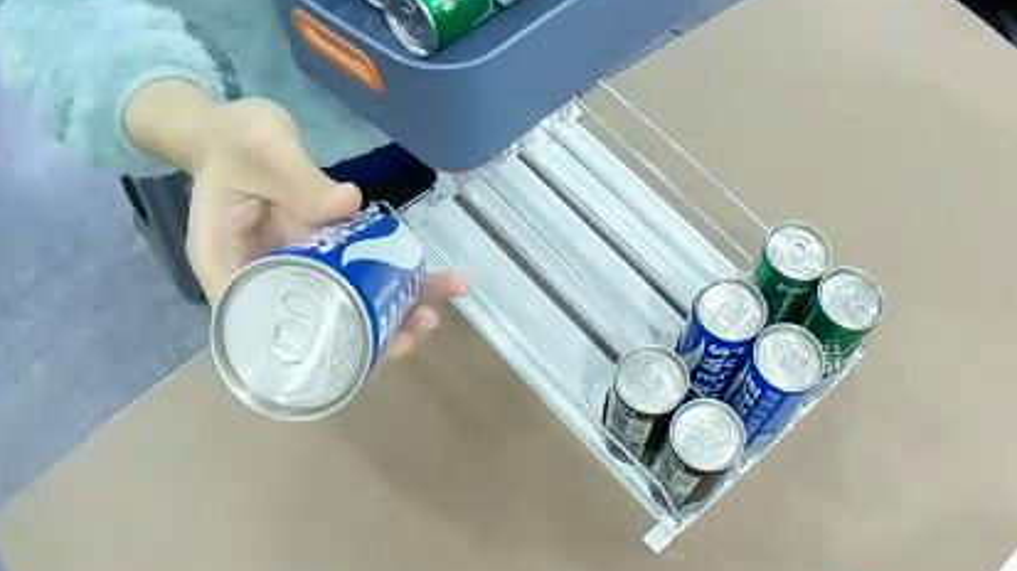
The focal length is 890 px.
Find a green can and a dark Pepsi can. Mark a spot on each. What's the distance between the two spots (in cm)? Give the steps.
Green can: pixel (796, 252), depth ≈ 63.7 cm
Dark Pepsi can: pixel (786, 367), depth ≈ 59.4 cm
Difference in the image plane ≈ 8.5 cm
Depth difference = 63.7 − 59.4 = 4.3 cm
Distance = √(difference in the image plane² + depth difference²) = √(8.5² + 4.3²) = 9.5 cm
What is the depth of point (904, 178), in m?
0.861
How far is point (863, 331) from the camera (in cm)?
61.6
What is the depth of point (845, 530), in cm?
69.4
